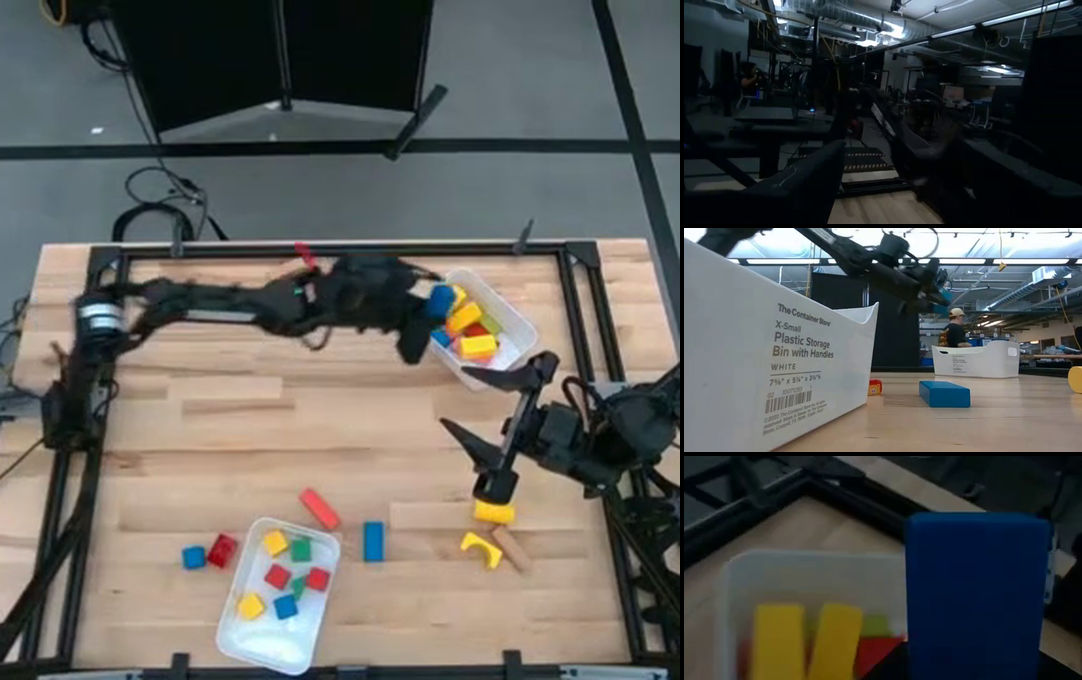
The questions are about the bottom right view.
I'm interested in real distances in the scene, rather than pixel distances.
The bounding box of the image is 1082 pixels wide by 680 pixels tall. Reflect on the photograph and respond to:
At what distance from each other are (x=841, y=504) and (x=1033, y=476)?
2916mm

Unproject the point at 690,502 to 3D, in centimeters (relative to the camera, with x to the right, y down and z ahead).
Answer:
(-86.6, -29.2, 176.5)

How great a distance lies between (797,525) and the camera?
41.3 centimetres

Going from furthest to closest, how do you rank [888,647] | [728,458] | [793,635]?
1. [728,458]
2. [888,647]
3. [793,635]

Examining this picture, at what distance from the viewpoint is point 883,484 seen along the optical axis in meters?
0.521

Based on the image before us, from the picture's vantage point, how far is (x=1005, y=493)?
2.639m

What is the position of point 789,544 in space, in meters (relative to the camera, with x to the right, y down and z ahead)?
(-0.097, -0.024, 0.388)

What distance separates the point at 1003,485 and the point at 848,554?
108.02 inches

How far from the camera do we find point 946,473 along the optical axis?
2647 mm

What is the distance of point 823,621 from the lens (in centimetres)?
25.6

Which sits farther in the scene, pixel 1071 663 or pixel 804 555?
pixel 1071 663

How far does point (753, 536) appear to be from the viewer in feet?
1.255

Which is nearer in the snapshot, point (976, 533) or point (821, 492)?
point (976, 533)

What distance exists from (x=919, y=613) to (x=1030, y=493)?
2986mm

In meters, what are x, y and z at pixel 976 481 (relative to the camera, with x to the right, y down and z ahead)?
(0.736, -0.679, 2.695)

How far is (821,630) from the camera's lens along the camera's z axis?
250 millimetres

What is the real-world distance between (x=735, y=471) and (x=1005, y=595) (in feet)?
1.302

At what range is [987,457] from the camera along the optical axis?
9.640 feet

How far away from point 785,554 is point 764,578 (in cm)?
2.2

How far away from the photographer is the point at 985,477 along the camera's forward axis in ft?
9.062

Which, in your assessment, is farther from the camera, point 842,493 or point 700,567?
point 842,493

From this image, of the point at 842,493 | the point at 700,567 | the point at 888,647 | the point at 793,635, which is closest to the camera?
the point at 793,635
